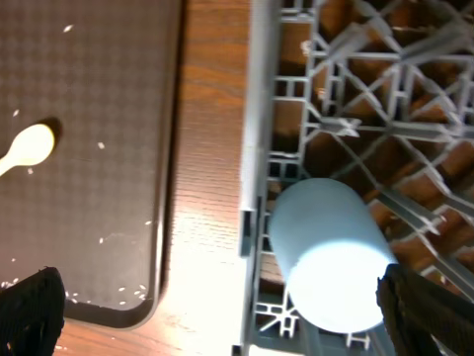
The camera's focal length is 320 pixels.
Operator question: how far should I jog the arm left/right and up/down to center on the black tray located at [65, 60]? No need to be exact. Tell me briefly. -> 14cm to the left and 5cm up.
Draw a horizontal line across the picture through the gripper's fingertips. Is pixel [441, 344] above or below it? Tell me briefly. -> In the picture, pixel [441, 344] is below the gripper's fingertips.
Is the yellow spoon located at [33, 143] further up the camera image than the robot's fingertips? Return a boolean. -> True.
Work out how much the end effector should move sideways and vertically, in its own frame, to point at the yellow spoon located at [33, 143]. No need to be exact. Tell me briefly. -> Go 18cm to the left and 3cm down.
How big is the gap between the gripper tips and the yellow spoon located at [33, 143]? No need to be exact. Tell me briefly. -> Around 29cm to the yellow spoon.
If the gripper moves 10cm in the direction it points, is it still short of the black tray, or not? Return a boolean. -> True
